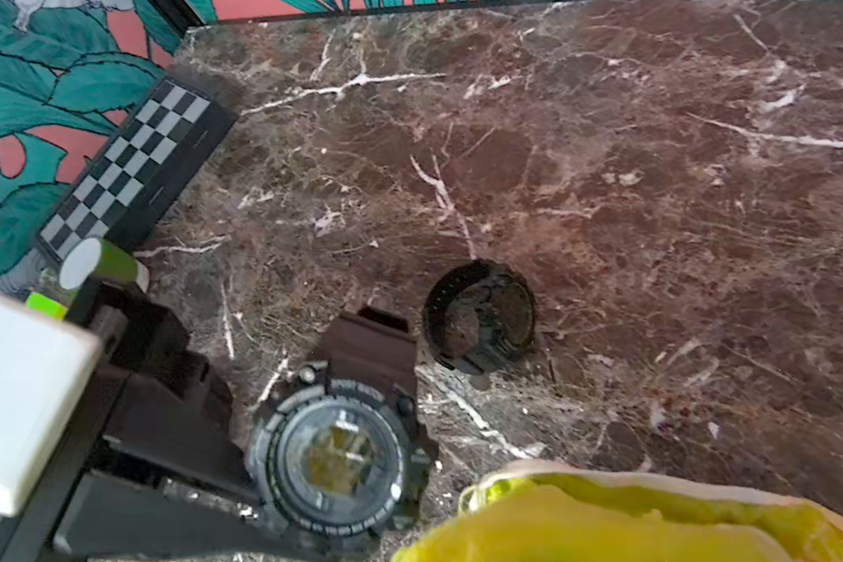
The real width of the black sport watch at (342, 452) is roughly 5 centimeters.
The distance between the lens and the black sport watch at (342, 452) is 17 centimeters.
